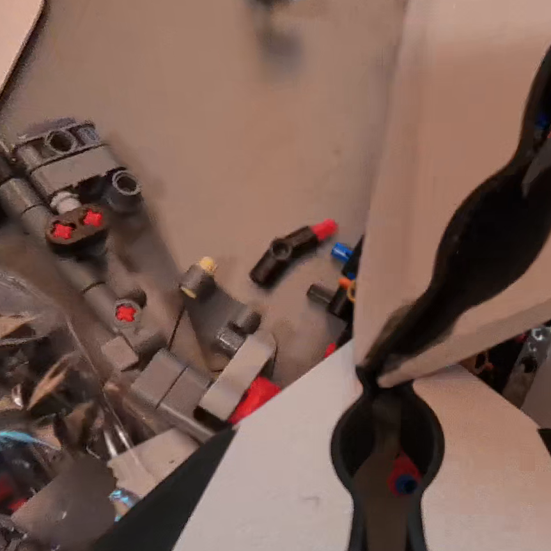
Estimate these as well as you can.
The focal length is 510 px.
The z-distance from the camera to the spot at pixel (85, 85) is 19.0 cm.
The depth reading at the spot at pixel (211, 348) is 16.7 cm.
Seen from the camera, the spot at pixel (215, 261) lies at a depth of 16.0 cm.
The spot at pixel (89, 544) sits 13.4 cm from the camera.
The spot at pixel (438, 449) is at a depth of 8.5 cm.
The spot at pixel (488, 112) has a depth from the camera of 7.6 cm.
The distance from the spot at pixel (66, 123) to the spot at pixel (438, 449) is 14.6 cm.
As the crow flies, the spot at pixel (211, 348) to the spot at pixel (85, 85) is 8.8 cm.
